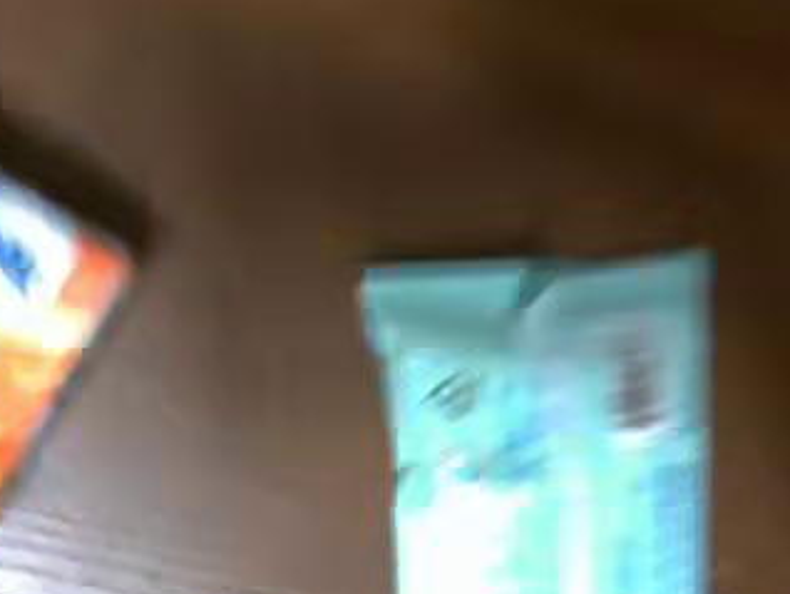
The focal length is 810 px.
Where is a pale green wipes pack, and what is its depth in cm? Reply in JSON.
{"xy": [545, 510], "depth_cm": 17.4}
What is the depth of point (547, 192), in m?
0.191
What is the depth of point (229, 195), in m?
0.180
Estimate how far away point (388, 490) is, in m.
0.195
